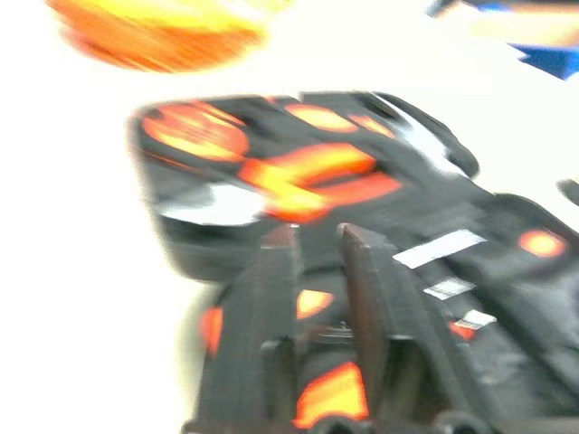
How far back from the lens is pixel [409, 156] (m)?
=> 0.227 meters
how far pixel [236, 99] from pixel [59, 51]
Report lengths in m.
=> 0.165 meters
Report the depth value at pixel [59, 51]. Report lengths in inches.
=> 11.0 inches
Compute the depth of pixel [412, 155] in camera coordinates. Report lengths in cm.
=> 22.9 centimeters
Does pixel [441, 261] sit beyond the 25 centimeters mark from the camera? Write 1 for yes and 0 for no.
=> 0
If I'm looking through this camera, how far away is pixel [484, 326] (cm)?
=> 15.2 centimeters
